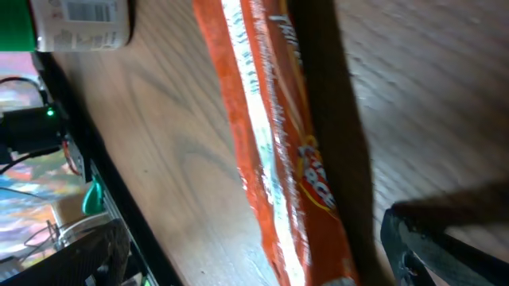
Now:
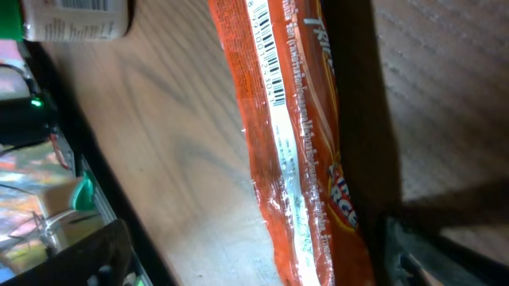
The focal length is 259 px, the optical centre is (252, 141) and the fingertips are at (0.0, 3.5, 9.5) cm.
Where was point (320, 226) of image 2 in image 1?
[295, 204]
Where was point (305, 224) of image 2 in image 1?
[281, 203]
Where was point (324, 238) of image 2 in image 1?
[299, 216]
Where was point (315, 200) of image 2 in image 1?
[288, 180]
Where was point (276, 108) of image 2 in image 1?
[252, 97]
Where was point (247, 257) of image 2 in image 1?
[243, 249]
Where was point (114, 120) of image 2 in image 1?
[120, 124]
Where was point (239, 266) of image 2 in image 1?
[236, 259]
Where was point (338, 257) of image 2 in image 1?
[312, 232]
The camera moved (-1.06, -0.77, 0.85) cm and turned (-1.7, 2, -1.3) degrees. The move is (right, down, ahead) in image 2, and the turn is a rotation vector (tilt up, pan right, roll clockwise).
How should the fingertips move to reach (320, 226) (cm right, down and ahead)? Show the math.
Same point in image 1: (295, 204)
Lens distortion: small
Corrected for the turn = (295, 204) rotated by (1.7, -2, 1.3) degrees = (284, 196)
Disparity in x = 284 - 320 = -36 px
Pixels from centre = 284 - 252 = 32 px
Depth = (focal length × move right - pixels from centre × move ahead) / disparity = (259 × (-1.06) - 32 × 0.85) / (-36) = (-274.54 - 27.2) / (-36) = -301.74 / (-36) = 8.4 cm
Right of the camera = (x - centre x) × depth / focal length = (320 - 252) × 8.4 / 259 = 2.2 cm
Down from the camera = (y - centre y) × depth / focal length = (226 - 141) × 8.4 / 259 = 2.8 cm
From the fingertips = (right, down, depth) - fingertips = (2.2, 2.8, 8.4) - (0.0, 3.5, 9.5) = (2.2, -0.7, -1.1) cm
If I closed now, would that point be between the fingertips? maybe
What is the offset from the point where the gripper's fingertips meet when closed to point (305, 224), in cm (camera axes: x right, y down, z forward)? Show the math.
Same point in image 1: (281, 203)
Lens distortion: small
Corrected for the turn = (281, 203) rotated by (1.7, -2, 1.3) degrees = (270, 195)
Disparity in x = 270 - 305 = -35 px
Pixels from centre = 270 - 252 = 18 px
Depth = (focal length × move right - pixels from centre × move ahead) / disparity = (259 × (-1.06) - 18 × 0.85) / (-35) = (-274.54 - 15.3) / (-35) = -289.84 / (-35) = 8.3 cm
Right of the camera = (x - centre x) × depth / focal length = (305 - 252) × 8.3 / 259 = 1.7 cm
Down from the camera = (y - centre y) × depth / focal length = (224 - 141) × 8.3 / 259 = 2.7 cm
From the fingertips = (right, down, depth) - fingertips = (1.7, 2.7, 8.3) - (0.0, 3.5, 9.5) = (1.7, -0.8, -1.2) cm
If I closed now, would that point be between the fingertips? maybe
